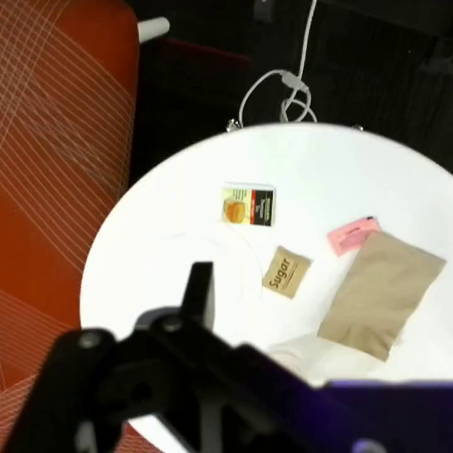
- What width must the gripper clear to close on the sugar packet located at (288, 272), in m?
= 0.047
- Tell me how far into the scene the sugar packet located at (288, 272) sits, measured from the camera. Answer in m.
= 0.604
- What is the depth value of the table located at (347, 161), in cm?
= 54.5
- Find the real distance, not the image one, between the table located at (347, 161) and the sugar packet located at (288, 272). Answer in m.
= 0.162
